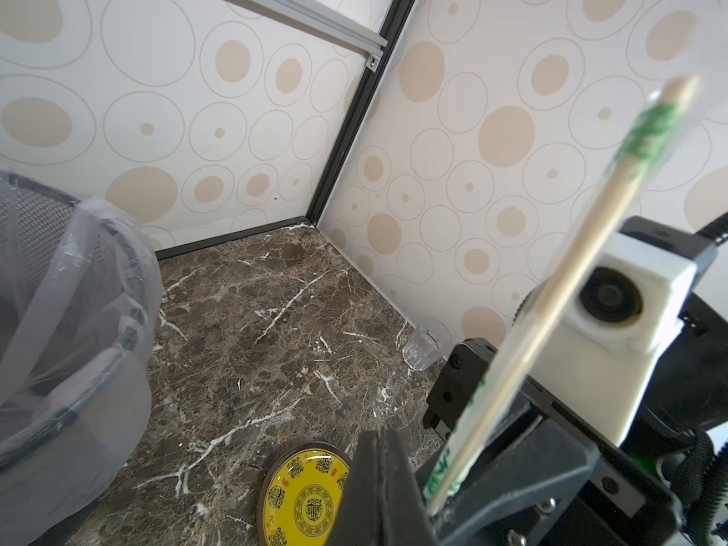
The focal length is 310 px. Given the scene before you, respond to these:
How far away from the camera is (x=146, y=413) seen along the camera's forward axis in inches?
10.61

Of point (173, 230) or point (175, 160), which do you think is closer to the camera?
point (175, 160)

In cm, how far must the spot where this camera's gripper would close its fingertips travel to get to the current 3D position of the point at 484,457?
4.5

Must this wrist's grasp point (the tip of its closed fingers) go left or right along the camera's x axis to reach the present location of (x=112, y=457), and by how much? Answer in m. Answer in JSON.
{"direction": "left", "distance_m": 0.198}

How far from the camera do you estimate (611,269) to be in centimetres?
9.7

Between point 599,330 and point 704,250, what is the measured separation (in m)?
0.04

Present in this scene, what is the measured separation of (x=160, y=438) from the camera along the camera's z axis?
1.309 ft

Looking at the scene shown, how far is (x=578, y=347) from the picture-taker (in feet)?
0.41

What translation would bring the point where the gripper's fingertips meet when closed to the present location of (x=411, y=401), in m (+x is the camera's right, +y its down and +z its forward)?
(0.091, 0.191, 0.517)

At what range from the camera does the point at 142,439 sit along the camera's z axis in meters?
0.39

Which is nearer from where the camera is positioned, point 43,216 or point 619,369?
point 619,369

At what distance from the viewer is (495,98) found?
584mm

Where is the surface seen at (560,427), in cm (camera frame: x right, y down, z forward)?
(8.0, 5.8, 12.0)

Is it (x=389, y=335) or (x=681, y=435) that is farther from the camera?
(x=389, y=335)

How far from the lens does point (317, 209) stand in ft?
2.91

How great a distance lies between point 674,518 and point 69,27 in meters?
0.58

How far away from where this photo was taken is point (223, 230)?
697 millimetres

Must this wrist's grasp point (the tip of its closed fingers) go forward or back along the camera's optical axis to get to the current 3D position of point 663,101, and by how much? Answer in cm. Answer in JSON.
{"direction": "back", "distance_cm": 4.7}

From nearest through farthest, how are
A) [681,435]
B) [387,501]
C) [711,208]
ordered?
[387,501]
[681,435]
[711,208]

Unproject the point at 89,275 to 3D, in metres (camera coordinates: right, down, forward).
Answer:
(-0.220, 0.002, 0.257)

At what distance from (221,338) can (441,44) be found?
67.1cm

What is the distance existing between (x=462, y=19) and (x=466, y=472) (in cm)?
72.8

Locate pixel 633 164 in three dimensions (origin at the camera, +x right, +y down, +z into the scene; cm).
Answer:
(4.8, -1.8, 5.3)

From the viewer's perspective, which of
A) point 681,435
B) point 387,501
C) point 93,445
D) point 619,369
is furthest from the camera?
point 93,445

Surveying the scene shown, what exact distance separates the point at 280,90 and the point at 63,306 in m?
0.47

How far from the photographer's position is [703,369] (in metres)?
0.15

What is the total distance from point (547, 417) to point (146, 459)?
45.0 cm
